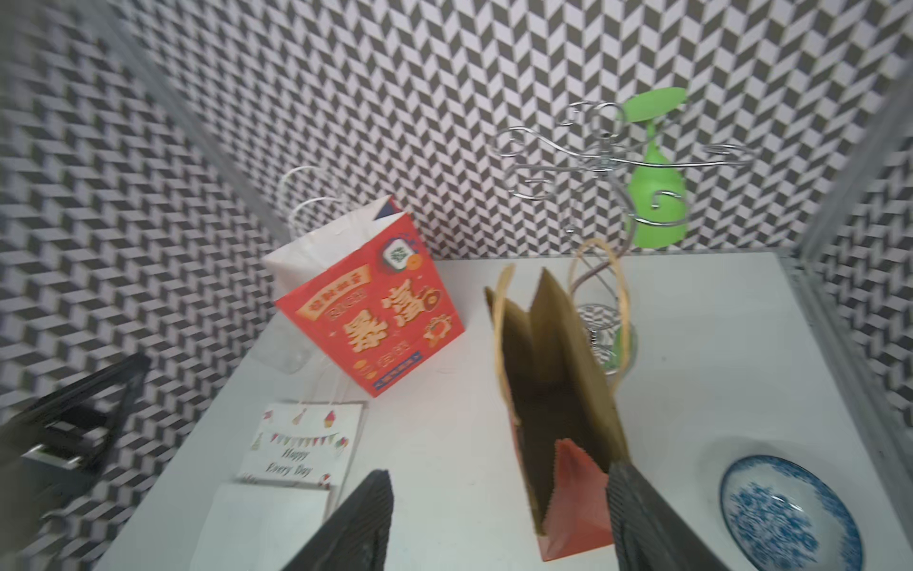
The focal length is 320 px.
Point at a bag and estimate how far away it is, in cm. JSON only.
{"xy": [372, 308], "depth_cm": 50.7}
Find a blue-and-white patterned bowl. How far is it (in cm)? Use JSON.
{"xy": [791, 524], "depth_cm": 35.5}
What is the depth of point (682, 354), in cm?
52.9
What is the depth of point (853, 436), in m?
0.416
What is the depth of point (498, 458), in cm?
48.0
